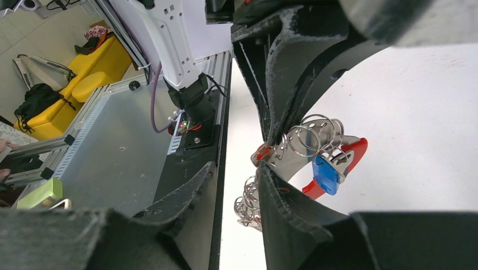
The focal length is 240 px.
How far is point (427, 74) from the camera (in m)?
0.474
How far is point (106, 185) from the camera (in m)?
0.572
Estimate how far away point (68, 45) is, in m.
2.717
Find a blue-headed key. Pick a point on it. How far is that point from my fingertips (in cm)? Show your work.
Where the fingertips would meet: pixel (237, 166), depth: about 14.9 cm
Blue-headed key: pixel (326, 174), depth: about 17.6 cm
Forward = object depth - fingertip depth = 17.6 - 14.9 = 2.7 cm
Right of the fingertips: about 6.4 cm
Down from the fingertips: about 0.9 cm
Distance = sqrt(forward^2 + right^2 + down^2) = sqrt(2.7^2 + 6.4^2 + 0.9^2) = 7.0 cm
